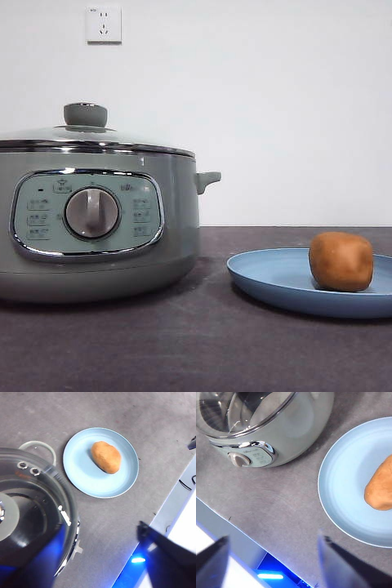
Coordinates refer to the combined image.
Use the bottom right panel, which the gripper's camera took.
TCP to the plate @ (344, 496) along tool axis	0.204 m
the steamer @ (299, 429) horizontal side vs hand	Right
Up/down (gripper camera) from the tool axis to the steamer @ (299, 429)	Up
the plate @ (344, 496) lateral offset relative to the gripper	Right by 0.115 m
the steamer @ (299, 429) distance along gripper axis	0.221 m
